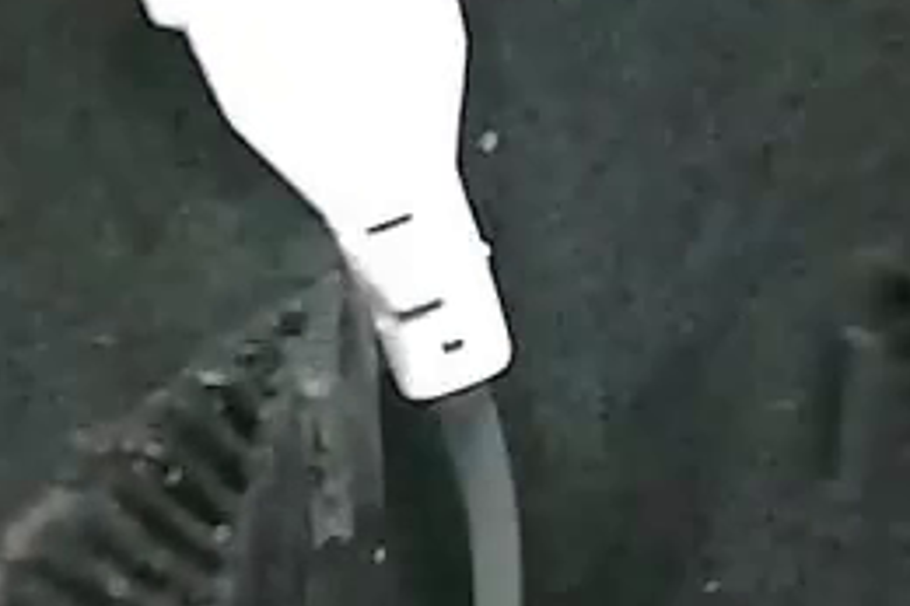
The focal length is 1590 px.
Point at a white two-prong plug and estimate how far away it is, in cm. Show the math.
Pixel: (320, 19)
Edges: (200, 68), (464, 39)
Size in the image = √((464 − 200)² + (68 − 39)²) = 266 px
Actual size ≈ 1.9 cm
Distance from the camera = focal length × actual size / size in the image = 1590 × 1.9 / 266 = 11.4 cm
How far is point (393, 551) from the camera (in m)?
0.143
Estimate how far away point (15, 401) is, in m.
0.132
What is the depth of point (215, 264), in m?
0.133
